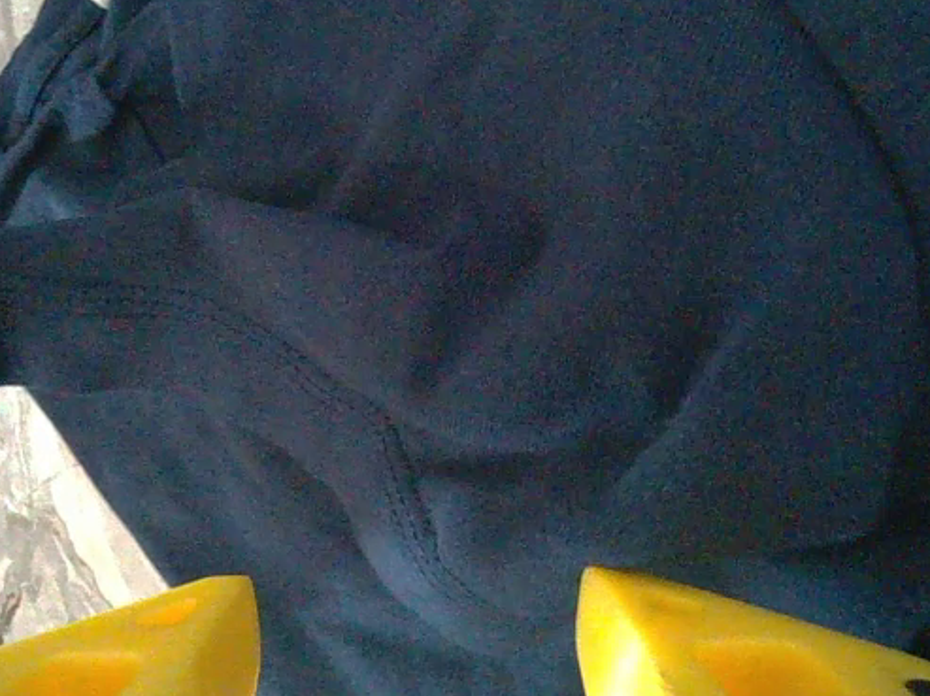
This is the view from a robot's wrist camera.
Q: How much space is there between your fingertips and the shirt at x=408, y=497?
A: 3.8cm away.
